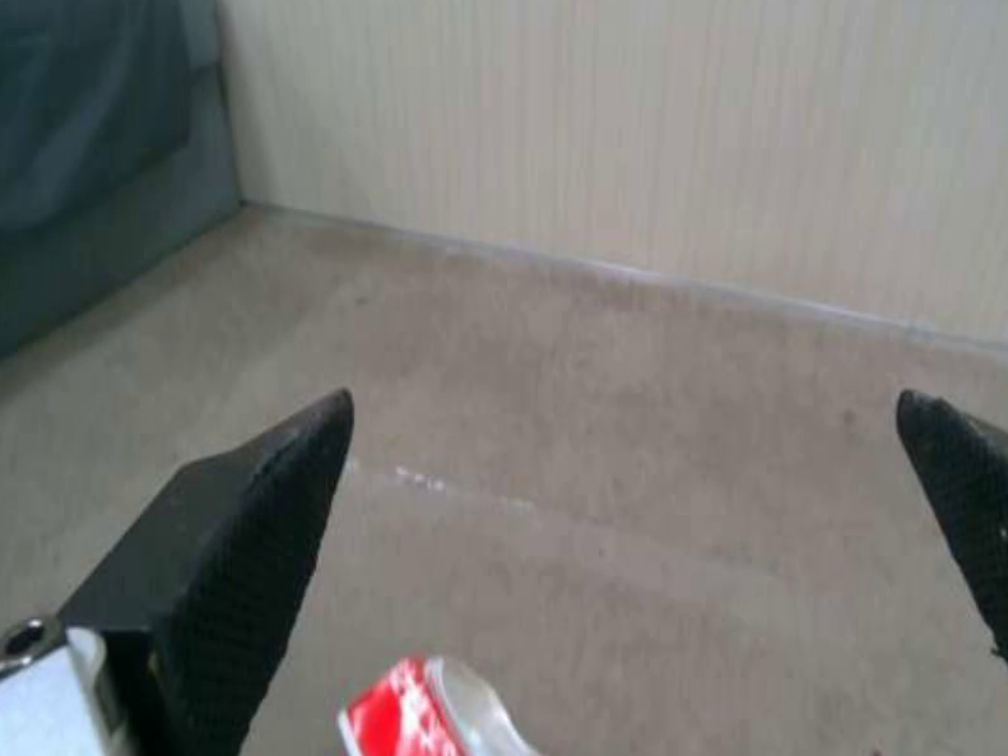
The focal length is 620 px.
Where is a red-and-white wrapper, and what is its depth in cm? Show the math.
Position in the image: (435, 742)
Edge pixels: (340, 733), (518, 733)
Apparent span = 518 − 340 = 178 px
Physical span ≈ 12.2 cm
Depth = focal length × physical span ÷ apparent span = 620 × 12.2 ÷ 178 = 42.5 cm
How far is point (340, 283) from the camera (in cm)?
89.1
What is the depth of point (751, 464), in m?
0.665
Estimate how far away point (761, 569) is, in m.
0.560
